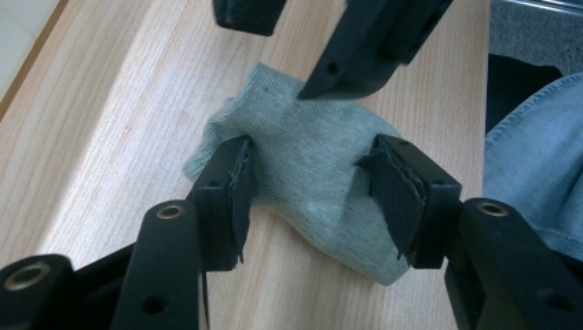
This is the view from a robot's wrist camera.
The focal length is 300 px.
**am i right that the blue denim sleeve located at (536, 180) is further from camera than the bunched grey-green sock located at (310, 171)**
Yes.

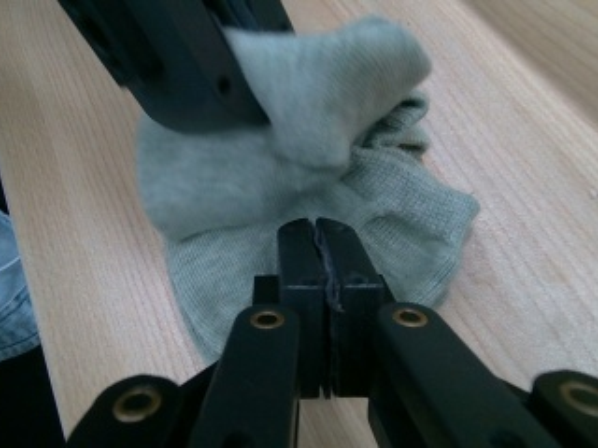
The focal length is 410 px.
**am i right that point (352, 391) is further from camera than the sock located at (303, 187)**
No.

